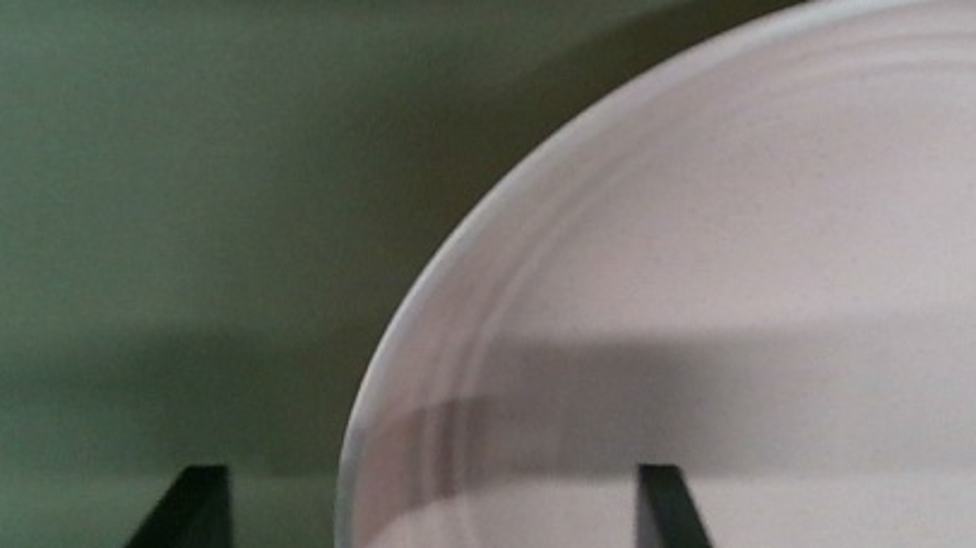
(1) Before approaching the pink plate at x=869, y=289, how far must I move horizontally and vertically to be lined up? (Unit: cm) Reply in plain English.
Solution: Move 7.7 cm to the right and 3.8 cm up.
